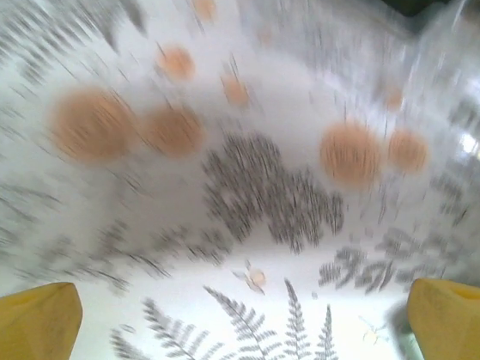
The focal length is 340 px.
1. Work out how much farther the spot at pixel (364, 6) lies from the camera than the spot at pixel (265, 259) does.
4.5 centimeters
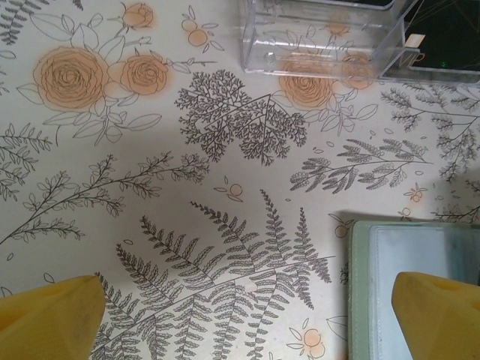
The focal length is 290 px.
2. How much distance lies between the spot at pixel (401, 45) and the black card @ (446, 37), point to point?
3.1 centimeters
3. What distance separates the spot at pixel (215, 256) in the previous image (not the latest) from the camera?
17.5 centimeters
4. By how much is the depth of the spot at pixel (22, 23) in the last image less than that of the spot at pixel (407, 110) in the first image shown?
5.0 centimeters
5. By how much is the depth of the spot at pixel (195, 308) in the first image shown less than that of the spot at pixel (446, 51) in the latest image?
2.9 centimeters
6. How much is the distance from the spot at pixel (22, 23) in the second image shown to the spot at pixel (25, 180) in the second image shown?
9.3 centimeters
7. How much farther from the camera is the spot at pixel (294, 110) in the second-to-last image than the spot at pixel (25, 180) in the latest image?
4.3 centimeters
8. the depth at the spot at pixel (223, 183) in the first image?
18.2 centimeters
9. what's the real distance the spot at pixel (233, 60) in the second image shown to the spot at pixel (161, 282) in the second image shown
14.4 centimeters
